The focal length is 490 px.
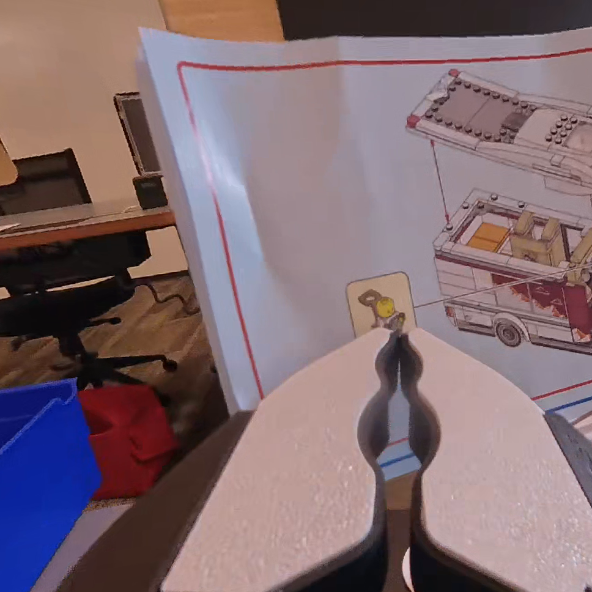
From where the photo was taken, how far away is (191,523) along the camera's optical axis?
74 millimetres

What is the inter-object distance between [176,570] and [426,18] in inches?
6.43

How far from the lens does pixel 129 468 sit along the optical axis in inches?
67.21

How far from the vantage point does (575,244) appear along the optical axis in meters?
0.15

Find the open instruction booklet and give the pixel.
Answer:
(513, 162)

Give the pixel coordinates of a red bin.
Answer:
[126, 429]

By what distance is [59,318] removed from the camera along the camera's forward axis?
227.7 cm

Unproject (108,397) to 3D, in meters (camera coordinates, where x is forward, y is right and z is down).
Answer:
(1.856, -0.622, 0.376)

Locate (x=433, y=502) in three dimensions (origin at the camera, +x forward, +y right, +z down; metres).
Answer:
(0.070, 0.021, 0.032)

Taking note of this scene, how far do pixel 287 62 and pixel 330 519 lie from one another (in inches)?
4.64

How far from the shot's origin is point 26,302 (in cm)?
229.6

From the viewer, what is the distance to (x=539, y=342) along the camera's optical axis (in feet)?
0.50

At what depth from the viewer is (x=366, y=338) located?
0.12m

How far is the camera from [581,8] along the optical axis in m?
0.16
